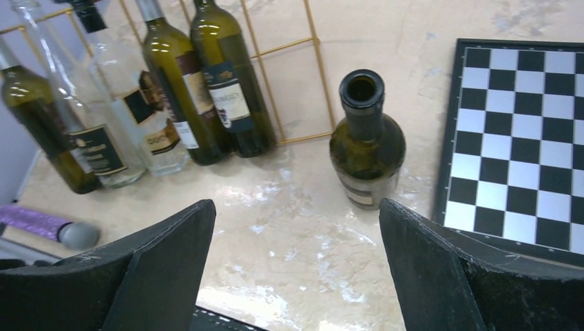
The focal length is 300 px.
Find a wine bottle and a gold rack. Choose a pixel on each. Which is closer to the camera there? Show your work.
Wine bottle: at (171, 58), depth ≈ 41.0 cm
Gold rack: at (310, 137), depth ≈ 50.5 cm
Depths: 41.0 < 50.5
Closer to the camera: wine bottle
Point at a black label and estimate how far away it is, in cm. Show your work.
Pixel: (94, 141)
Edges: (88, 129), (111, 174)
Apparent size = √((111 - 88)² + (174 - 129)²) = 51 px
True size ≈ 7.9 cm
Distance from the camera = focal length × true size / apparent size = 300 × 7.9 / 51 = 46.5 cm
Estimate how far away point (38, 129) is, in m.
0.475
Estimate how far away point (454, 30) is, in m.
0.502
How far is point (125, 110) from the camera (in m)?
0.458
